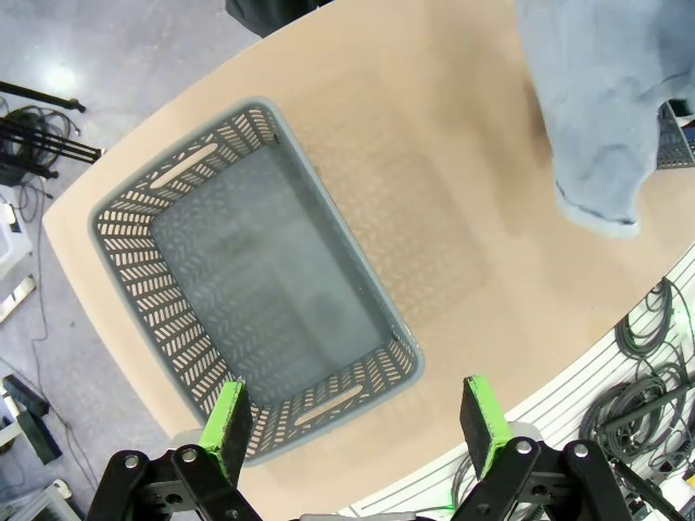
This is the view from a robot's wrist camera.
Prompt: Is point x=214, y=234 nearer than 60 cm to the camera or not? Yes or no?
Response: yes

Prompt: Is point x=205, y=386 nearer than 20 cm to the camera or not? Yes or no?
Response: no

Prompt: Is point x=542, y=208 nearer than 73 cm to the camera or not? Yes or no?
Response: yes

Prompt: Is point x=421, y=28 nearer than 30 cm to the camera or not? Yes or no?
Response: no

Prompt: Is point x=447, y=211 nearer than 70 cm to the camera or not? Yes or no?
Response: yes

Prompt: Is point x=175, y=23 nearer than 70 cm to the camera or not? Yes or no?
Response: no

